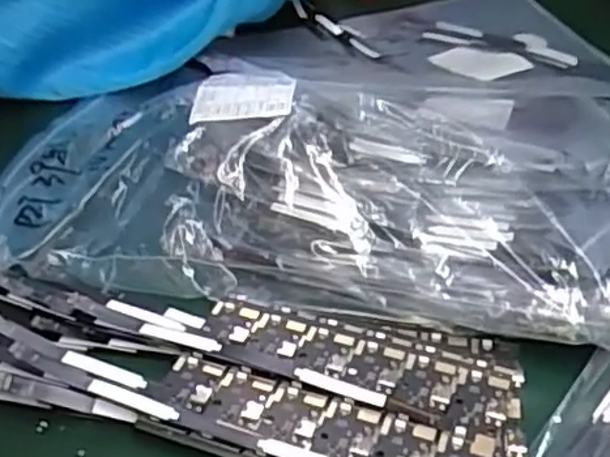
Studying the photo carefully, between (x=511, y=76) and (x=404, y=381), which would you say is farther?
(x=511, y=76)

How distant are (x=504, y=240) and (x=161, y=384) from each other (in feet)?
0.53

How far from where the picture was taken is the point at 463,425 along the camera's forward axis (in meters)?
0.29

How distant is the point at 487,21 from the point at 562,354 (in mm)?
348

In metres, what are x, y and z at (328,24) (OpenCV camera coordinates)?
(0.018, -0.155, 0.588)

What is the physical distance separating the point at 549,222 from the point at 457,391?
0.09 metres

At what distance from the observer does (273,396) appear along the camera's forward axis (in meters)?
0.30

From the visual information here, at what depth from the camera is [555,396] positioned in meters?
0.30

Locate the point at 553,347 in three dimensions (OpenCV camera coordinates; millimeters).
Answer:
(106, 51, 319)

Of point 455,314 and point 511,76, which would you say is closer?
point 455,314

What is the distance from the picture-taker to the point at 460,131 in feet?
1.19

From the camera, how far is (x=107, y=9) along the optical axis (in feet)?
1.56

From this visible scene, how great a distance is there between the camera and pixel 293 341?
1.063 ft

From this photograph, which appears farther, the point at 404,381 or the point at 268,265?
the point at 268,265

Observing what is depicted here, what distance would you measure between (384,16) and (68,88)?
247 millimetres

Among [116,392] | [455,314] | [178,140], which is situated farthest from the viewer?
[178,140]

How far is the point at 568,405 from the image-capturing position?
0.972 ft

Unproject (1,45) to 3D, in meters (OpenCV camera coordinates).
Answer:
(-0.178, -0.107, 0.458)

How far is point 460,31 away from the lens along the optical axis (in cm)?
57.4

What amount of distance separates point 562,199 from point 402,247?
0.07 meters

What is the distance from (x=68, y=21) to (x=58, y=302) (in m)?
0.20

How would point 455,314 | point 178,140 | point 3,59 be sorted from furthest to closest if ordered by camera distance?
point 3,59, point 178,140, point 455,314

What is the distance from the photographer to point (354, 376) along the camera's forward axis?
12.12 inches
